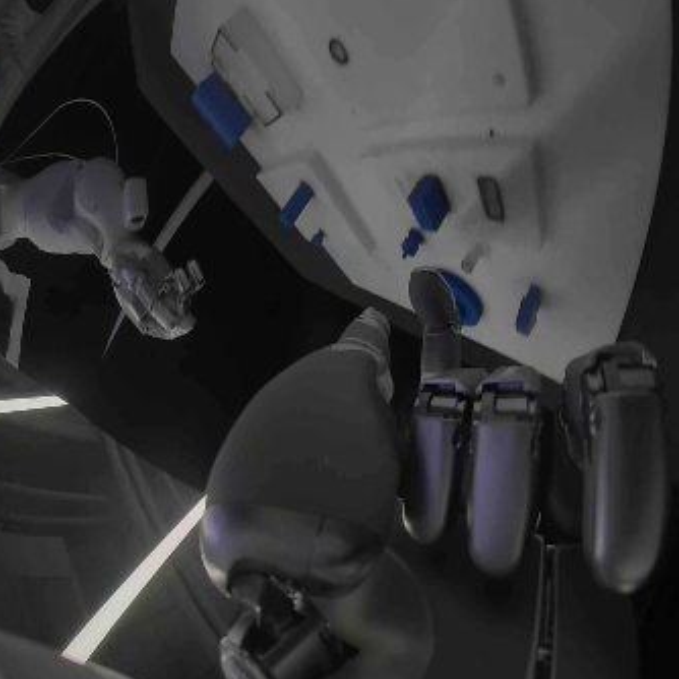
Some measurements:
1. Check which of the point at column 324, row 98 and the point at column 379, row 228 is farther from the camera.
The point at column 379, row 228.
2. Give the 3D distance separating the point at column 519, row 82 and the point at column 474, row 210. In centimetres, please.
Approximately 7.2 centimeters.
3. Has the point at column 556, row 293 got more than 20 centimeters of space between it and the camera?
No.
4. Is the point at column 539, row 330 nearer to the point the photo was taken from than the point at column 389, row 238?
Yes.
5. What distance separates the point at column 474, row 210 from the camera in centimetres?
Approximately 13.4 centimeters.
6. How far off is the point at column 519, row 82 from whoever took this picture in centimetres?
Approximately 6.5 centimeters.
